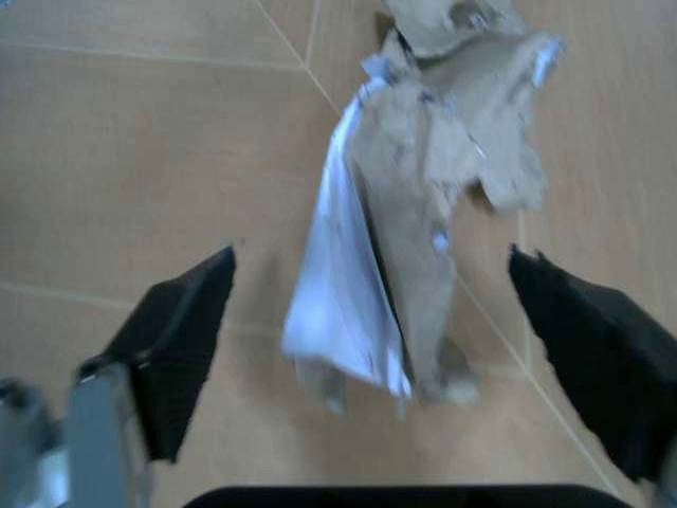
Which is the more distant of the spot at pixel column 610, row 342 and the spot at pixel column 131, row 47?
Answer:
the spot at pixel column 131, row 47
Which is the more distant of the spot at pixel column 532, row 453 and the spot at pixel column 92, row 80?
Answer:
the spot at pixel column 92, row 80
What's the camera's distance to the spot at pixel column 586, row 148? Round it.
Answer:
21 cm
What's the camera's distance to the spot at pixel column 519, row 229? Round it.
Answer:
20 cm
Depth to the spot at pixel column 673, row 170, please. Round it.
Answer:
20 cm
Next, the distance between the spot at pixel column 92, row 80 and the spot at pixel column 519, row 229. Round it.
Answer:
31 cm
